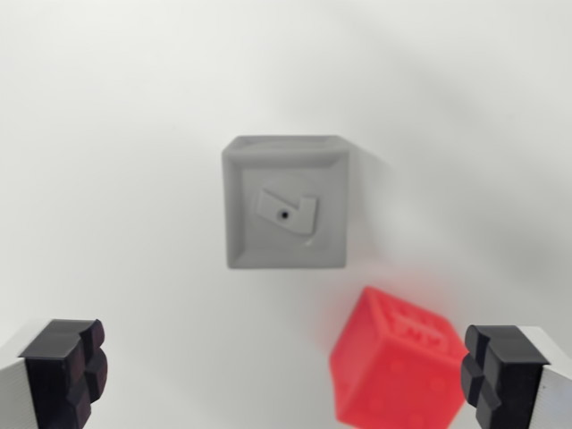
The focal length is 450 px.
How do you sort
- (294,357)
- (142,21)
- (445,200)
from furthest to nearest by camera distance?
(294,357), (445,200), (142,21)

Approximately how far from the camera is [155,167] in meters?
0.24

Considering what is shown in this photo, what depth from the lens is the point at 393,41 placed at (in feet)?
0.75

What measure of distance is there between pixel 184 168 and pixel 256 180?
0.223ft

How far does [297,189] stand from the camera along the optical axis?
0.20 meters

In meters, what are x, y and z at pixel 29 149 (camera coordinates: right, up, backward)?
(-0.140, 0.035, -0.242)

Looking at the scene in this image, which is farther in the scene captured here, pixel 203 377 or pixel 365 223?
pixel 203 377

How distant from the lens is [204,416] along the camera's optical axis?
28.9 centimetres

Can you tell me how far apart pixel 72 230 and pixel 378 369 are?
0.18m

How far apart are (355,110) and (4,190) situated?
7.63 inches

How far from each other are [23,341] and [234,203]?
0.11 meters

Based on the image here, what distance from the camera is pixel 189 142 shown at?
241 millimetres

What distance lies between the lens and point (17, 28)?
225 mm

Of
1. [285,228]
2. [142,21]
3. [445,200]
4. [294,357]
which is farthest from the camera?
[294,357]

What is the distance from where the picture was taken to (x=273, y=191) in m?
0.20

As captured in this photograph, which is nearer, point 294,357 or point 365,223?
point 365,223

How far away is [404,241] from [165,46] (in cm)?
16.4

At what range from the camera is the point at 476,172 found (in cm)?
24.7

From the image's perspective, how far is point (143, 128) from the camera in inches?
9.40

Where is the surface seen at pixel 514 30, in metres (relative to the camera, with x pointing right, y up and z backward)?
(0.110, 0.092, -0.227)

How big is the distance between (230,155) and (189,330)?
130mm

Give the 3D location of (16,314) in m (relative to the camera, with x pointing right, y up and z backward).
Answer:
(-0.162, -0.058, -0.268)

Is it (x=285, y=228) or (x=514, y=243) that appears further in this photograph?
(x=514, y=243)
